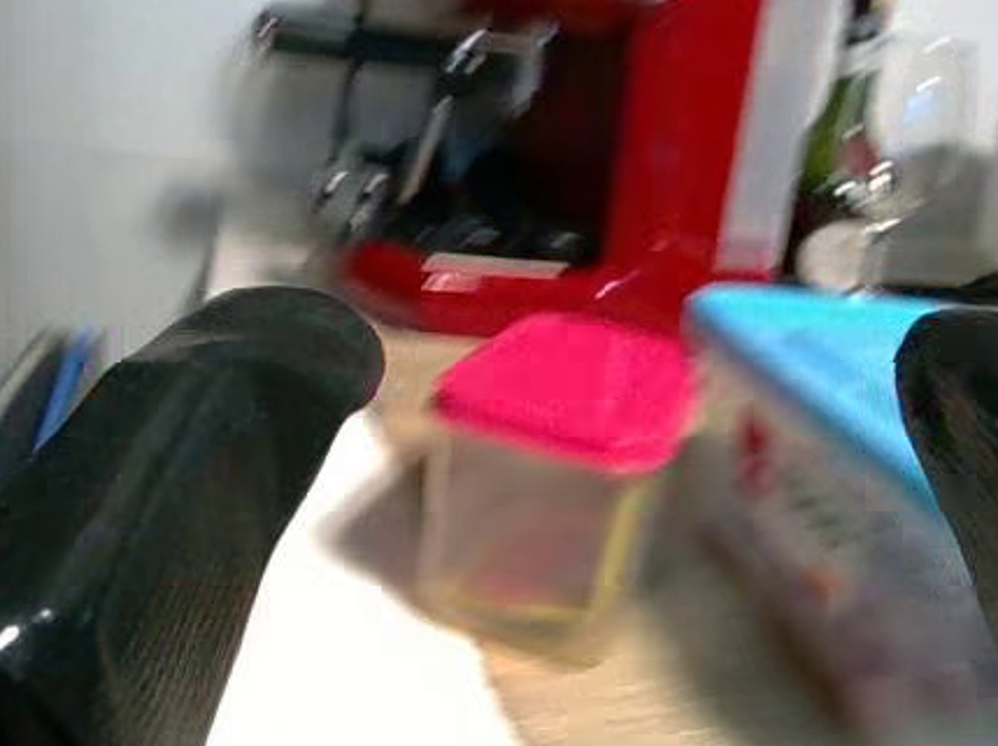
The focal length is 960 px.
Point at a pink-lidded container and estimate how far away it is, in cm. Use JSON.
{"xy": [568, 412], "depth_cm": 24.2}
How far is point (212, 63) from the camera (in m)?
0.62
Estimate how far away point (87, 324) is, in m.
0.65
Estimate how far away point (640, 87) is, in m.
0.49
